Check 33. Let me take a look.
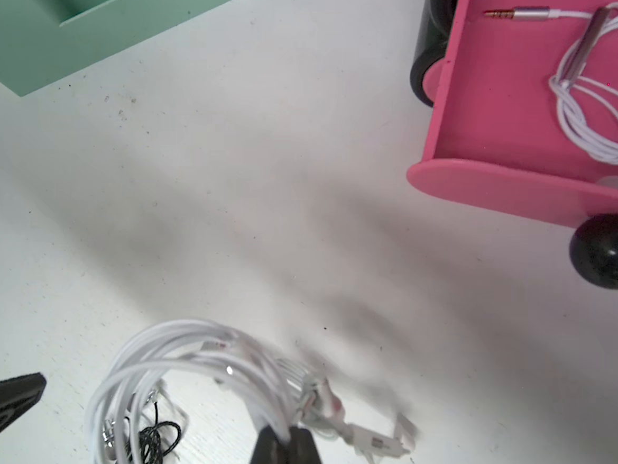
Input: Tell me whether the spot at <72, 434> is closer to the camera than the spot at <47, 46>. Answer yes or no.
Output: Yes
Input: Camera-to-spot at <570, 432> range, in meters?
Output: 0.22 m or so.
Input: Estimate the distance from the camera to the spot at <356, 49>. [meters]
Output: Estimated at 0.30 m.
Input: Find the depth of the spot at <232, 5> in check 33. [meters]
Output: Maybe 0.33 m.
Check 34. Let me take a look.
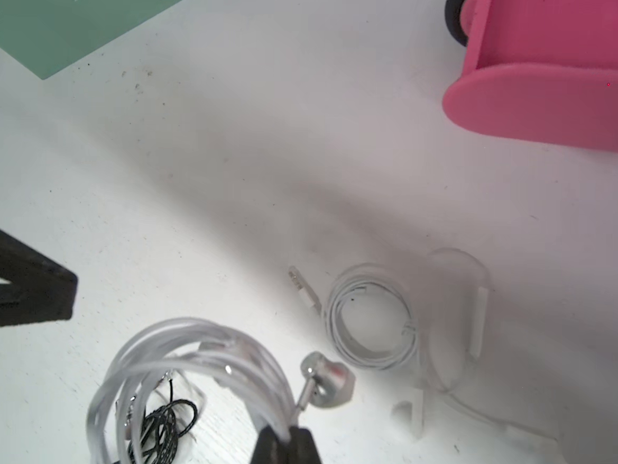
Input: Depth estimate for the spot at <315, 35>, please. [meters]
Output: I'd estimate 0.28 m.
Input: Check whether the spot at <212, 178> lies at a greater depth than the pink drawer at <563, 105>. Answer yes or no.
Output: Yes
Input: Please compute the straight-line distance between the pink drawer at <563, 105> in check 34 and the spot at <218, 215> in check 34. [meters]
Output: I get 0.19 m.
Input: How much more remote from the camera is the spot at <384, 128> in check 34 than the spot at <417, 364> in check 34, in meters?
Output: Roughly 0.04 m.
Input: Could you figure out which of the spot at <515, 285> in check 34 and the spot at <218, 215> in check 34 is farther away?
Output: The spot at <218, 215> in check 34 is farther.
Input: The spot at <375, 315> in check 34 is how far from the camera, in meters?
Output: Depth: 0.21 m.
